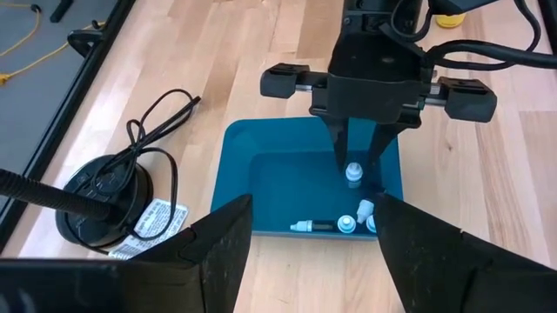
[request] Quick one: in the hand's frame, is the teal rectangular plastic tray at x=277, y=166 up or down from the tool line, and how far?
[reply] Down: 7.7 centimetres.
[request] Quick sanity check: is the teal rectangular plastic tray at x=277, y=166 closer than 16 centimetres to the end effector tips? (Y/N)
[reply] N.
